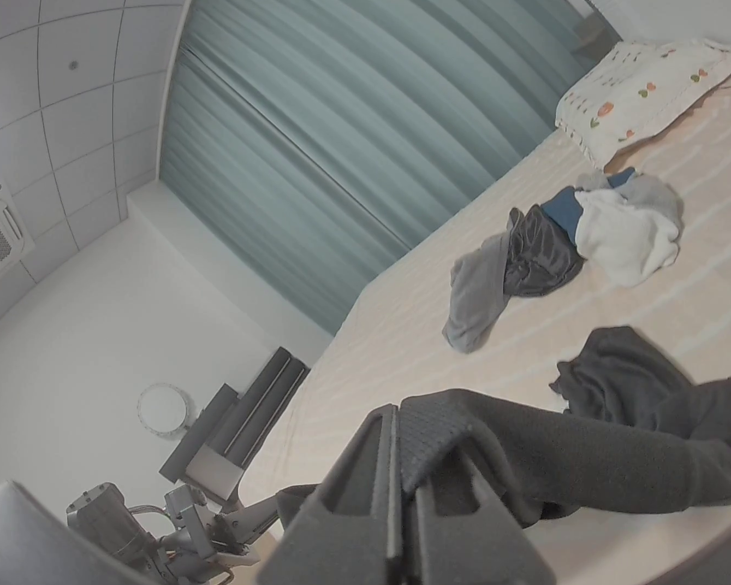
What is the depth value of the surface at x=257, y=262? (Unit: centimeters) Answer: 288.2 centimeters
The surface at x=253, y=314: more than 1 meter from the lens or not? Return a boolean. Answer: True
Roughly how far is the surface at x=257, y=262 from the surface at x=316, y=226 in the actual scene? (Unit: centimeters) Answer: 104.6 centimeters
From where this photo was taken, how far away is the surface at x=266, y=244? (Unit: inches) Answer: 102.8 inches
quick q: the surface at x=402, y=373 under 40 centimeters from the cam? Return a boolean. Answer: False
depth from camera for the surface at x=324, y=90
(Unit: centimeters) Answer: 144.7 centimeters
